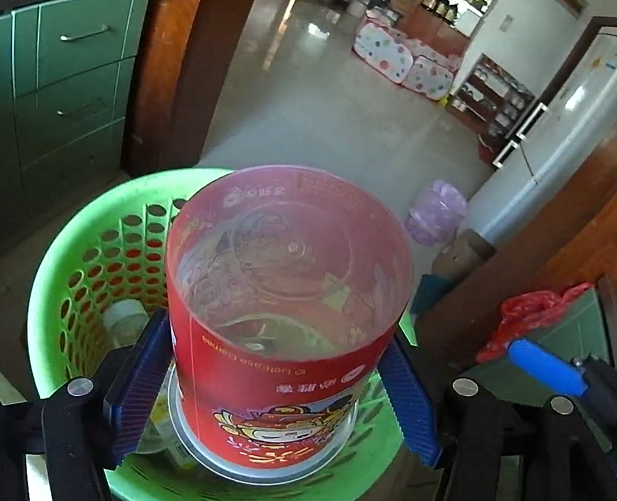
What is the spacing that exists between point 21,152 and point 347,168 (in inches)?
60.63

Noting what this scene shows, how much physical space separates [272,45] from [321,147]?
1362 mm

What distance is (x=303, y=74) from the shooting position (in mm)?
2461

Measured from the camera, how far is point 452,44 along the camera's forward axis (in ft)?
11.737

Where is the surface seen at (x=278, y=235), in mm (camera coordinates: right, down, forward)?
(-7, -3, 79)

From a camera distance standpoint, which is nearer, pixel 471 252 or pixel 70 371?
pixel 70 371

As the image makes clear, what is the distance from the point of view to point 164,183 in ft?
0.844

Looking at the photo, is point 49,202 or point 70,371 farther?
point 49,202

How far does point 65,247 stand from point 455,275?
4.977 ft

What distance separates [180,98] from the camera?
0.949 meters

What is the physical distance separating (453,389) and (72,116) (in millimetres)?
991

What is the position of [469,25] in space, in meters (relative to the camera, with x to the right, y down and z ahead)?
(2.095, -2.713, 3.515)

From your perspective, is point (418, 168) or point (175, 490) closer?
point (175, 490)

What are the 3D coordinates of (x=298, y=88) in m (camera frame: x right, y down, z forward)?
(-0.051, -1.079, 2.243)

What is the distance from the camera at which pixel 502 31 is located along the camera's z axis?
2.950 metres

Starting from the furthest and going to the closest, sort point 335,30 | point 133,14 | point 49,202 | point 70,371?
1. point 335,30
2. point 49,202
3. point 133,14
4. point 70,371

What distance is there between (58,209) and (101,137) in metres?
0.265

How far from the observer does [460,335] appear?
3.222ft

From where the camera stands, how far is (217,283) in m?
0.071

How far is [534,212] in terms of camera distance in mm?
1376

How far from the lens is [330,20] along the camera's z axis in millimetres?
4038

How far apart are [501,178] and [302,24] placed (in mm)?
2912

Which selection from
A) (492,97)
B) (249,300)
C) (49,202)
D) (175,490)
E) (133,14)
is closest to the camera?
(249,300)
